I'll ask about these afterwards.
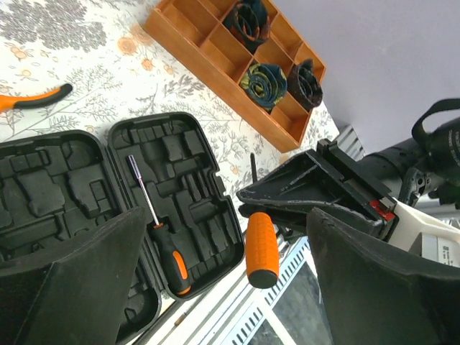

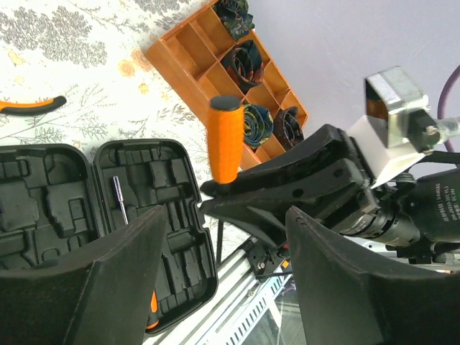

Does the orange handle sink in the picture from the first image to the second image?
No.
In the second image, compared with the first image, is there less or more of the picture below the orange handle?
More.
